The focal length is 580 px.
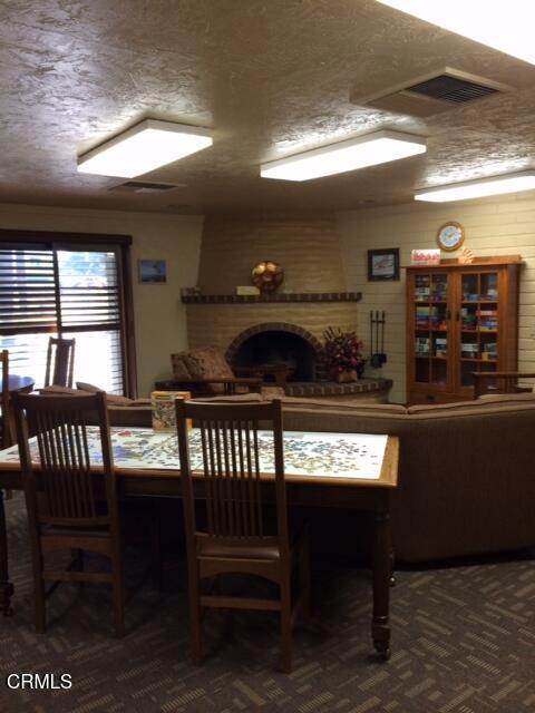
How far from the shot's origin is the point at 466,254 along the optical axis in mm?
5832

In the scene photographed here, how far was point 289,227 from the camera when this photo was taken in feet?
22.1

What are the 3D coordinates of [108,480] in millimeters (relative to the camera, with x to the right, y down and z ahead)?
(-663, 519, 2412)

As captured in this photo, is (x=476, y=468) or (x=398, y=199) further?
(x=398, y=199)

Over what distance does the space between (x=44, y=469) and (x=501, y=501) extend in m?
2.25

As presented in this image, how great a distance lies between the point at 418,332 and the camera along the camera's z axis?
6.10 m

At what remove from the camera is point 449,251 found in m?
6.14

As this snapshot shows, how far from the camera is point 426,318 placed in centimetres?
599

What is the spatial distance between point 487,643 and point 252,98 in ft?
8.36

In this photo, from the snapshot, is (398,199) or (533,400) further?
(398,199)

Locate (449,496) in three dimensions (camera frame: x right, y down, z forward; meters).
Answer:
(0.92, 0.71, 2.92)

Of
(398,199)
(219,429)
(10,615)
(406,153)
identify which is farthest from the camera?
(398,199)

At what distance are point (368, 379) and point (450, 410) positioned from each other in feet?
12.5

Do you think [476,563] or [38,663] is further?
[476,563]

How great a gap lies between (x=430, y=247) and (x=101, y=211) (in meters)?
3.60

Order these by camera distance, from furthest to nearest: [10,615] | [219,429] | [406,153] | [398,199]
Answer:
1. [398,199]
2. [406,153]
3. [10,615]
4. [219,429]

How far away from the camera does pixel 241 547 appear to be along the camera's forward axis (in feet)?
7.51

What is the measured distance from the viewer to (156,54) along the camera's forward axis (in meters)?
2.11

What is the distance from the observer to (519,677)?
2.17 meters

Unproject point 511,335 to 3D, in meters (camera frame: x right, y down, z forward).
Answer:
(2.32, -0.20, 5.50)

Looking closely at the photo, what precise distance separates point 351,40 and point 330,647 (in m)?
2.34

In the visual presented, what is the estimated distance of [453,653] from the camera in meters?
2.33

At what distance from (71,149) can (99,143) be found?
0.27 metres
